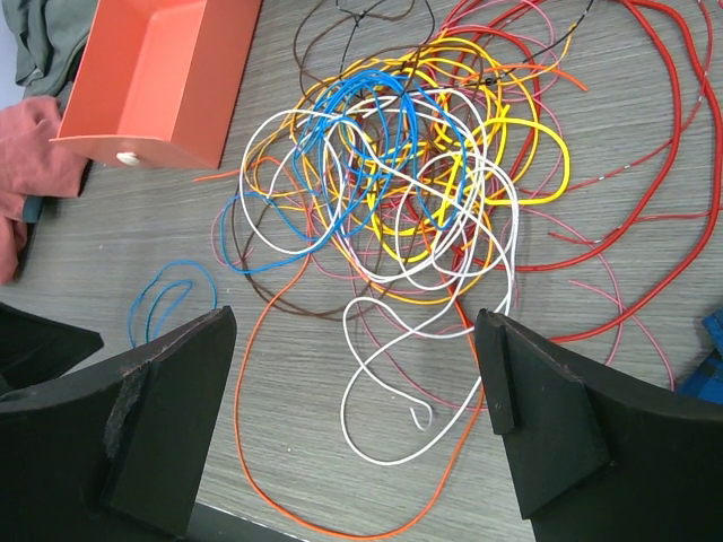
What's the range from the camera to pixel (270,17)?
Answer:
Approximately 0.427 m.
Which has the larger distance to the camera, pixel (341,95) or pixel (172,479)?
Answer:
Pixel (341,95) is the more distant one.
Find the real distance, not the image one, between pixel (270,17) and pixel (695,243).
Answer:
My estimate is 0.403 m.
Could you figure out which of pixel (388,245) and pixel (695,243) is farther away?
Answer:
That would be pixel (388,245).
